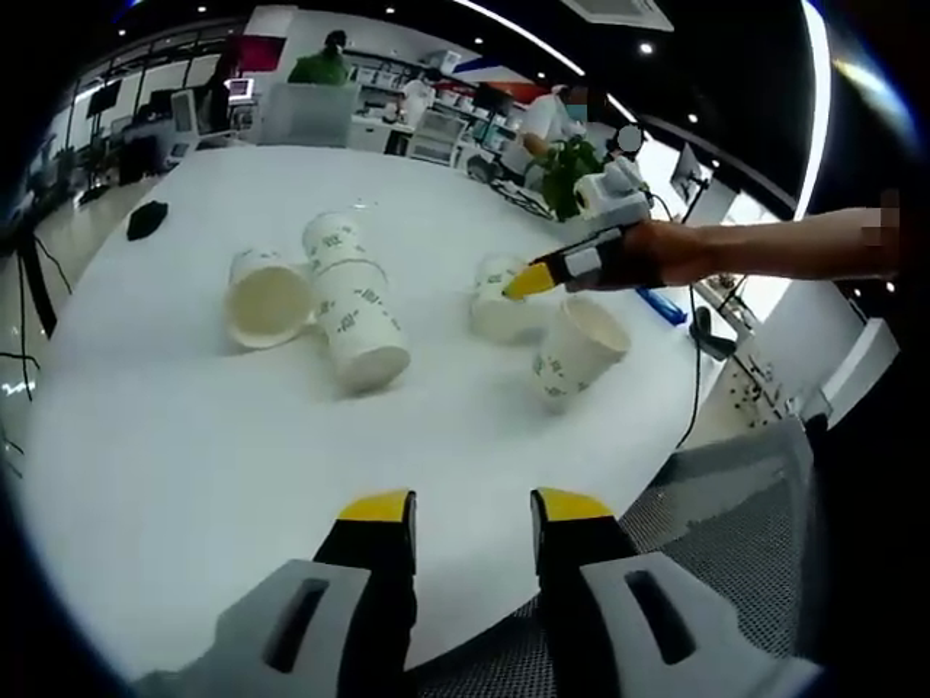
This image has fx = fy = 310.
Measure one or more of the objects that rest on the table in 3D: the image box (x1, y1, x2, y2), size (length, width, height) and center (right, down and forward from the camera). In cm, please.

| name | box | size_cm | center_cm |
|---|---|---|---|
| white paper cup | [317, 295, 411, 393] | [6.1, 4.8, 6.3] | [-7.9, 0.1, 22.1] |

